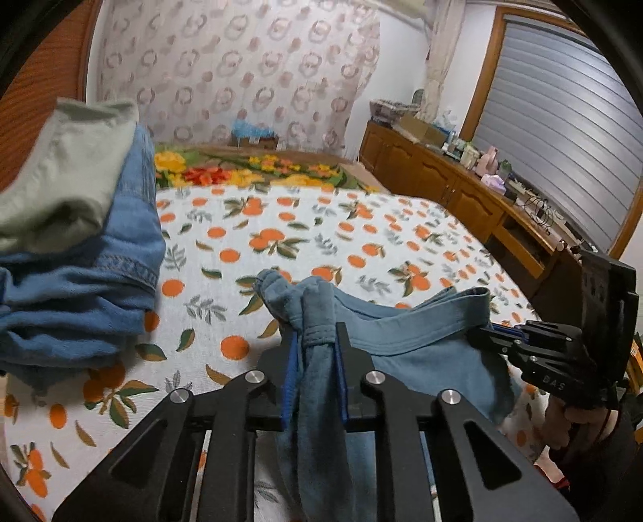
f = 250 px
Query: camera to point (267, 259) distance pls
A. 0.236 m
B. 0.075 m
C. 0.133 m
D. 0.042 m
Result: A. 0.236 m
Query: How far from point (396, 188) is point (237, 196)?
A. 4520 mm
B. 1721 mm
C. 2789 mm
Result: B. 1721 mm
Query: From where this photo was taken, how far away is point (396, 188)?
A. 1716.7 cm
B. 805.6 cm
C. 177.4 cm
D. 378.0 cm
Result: C. 177.4 cm
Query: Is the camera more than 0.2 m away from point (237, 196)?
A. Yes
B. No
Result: A. Yes
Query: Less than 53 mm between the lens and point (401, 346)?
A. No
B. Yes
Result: A. No
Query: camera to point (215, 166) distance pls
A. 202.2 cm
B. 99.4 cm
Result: B. 99.4 cm
